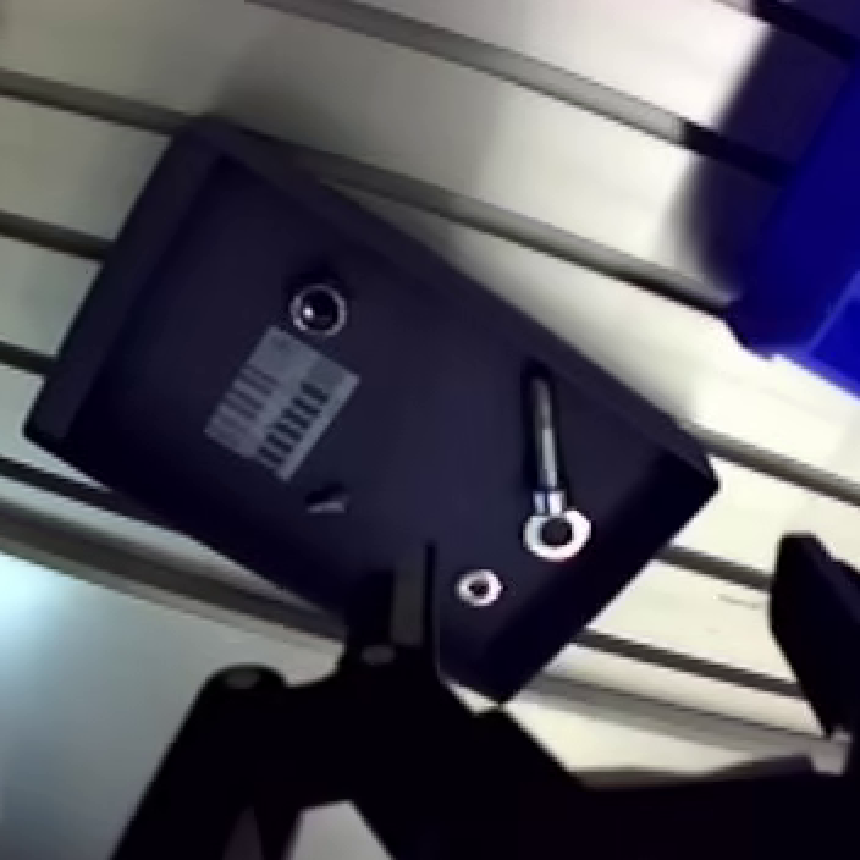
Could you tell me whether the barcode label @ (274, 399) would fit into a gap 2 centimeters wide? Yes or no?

No

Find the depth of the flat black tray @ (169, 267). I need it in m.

0.299 meters

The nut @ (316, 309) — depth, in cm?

30.1 centimeters

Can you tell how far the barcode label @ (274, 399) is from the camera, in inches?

12.7 inches

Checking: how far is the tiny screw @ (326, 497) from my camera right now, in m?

0.338 meters

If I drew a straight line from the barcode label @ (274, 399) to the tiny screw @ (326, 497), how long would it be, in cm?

4.1 centimeters

